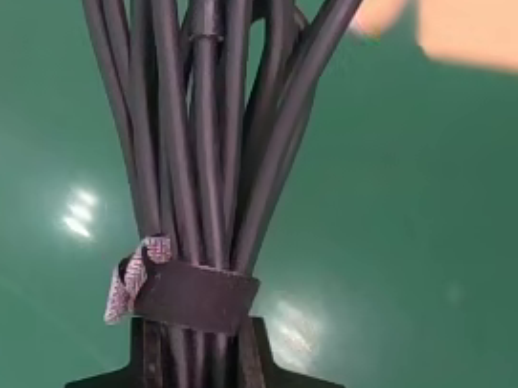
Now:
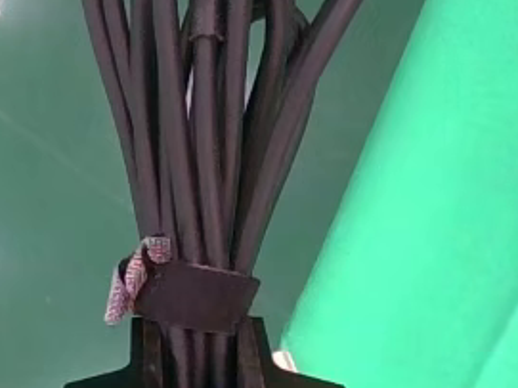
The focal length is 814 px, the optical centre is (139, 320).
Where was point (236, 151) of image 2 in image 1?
on the gripper
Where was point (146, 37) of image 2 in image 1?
on the gripper
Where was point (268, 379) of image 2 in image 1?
on the gripper
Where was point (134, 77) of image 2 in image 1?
on the gripper
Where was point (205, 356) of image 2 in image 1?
on the gripper
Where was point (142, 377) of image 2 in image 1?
on the gripper
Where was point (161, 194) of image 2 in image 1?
on the gripper
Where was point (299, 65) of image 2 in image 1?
on the gripper
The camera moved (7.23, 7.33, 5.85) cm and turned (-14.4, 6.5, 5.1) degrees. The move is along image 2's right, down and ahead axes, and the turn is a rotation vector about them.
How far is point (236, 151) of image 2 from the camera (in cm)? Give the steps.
Match in image 1: it moves with the camera, so can't triangulate
Depth ≈ 14.1 cm
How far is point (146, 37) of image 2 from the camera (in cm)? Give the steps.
Match in image 1: it moves with the camera, so can't triangulate
Depth ≈ 14.3 cm
